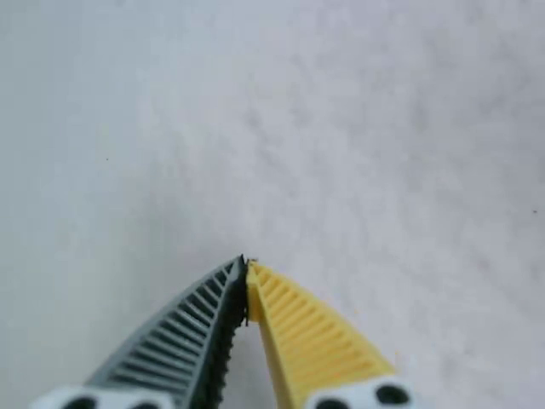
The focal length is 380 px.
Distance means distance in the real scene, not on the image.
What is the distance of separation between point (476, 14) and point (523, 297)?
4.49 inches

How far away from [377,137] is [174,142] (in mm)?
105

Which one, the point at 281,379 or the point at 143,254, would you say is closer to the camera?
the point at 281,379

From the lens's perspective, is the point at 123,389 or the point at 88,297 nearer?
the point at 123,389

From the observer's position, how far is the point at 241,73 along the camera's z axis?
0.199 m

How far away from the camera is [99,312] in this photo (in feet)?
0.640

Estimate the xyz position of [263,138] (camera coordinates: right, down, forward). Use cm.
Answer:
(-0.5, -3.2, 18.4)

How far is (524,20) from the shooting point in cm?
15.1

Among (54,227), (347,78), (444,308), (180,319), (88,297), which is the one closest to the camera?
(180,319)

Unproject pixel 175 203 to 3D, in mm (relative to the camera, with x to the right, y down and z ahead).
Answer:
(-49, -1, 194)

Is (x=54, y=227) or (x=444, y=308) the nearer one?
(x=444, y=308)

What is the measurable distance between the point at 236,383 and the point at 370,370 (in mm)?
93

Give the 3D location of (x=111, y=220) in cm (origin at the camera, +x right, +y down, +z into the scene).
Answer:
(-8.7, 0.8, 20.8)

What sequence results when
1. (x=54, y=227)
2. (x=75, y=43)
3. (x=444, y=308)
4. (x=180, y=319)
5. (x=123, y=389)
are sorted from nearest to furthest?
(x=123, y=389), (x=180, y=319), (x=444, y=308), (x=54, y=227), (x=75, y=43)

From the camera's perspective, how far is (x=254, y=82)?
19.4cm

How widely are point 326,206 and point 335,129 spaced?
3.6 cm

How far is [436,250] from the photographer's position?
14.3cm

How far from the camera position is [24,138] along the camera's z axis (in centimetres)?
25.6

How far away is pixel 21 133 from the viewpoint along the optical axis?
0.259 metres

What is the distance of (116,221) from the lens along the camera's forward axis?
0.676 ft

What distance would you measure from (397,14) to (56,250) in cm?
21.4

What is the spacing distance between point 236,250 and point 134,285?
0.058 metres

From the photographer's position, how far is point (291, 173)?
0.173 meters
